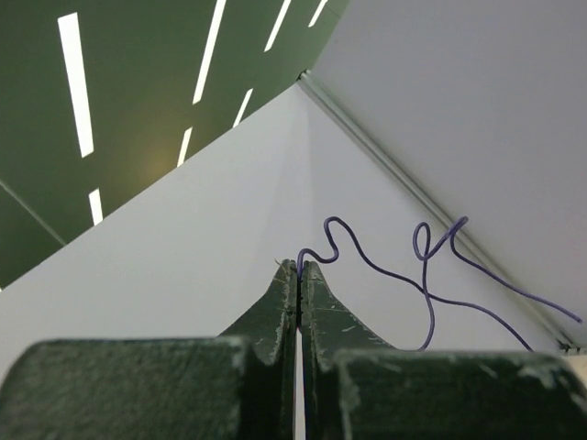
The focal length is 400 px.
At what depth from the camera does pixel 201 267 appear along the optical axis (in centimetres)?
74.7

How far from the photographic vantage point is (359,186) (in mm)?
955

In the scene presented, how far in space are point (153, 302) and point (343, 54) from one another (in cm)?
67.2

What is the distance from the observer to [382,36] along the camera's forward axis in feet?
2.691

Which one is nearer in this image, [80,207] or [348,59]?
[348,59]

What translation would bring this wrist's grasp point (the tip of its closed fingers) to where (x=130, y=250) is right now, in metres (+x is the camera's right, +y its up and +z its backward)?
(-0.294, -0.036, -0.563)

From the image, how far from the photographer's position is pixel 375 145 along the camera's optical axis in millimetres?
997

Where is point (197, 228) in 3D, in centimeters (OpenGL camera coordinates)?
(-18.5, -1.7, -77.1)

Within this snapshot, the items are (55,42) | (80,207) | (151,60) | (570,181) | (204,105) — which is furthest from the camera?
(204,105)

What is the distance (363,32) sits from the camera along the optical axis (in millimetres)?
841

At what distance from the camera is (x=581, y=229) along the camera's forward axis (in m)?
0.791

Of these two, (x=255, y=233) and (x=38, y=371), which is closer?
(x=38, y=371)

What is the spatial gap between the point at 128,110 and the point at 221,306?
2.174m

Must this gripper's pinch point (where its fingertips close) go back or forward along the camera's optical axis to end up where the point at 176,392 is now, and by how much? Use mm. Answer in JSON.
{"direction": "back", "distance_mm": 117}

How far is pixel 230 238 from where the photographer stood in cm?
78.8

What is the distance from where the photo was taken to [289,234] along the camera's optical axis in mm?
839

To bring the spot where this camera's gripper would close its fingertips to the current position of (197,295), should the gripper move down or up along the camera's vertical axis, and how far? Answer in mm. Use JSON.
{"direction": "down", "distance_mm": 118}

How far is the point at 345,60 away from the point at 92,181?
2354 millimetres

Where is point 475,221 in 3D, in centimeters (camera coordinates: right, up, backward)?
(44.1, -0.3, -94.9)

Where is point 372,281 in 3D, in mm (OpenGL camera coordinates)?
(174, -136, -868)

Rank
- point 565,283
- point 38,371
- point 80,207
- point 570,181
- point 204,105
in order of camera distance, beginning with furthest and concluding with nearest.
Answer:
point 204,105
point 80,207
point 565,283
point 570,181
point 38,371

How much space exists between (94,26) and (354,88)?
1.623m

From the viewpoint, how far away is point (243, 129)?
0.896 metres

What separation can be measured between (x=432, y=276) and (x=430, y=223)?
14.0 cm

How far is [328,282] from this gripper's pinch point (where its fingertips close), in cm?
69.6

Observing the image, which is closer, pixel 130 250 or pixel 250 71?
pixel 130 250

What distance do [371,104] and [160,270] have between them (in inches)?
23.83
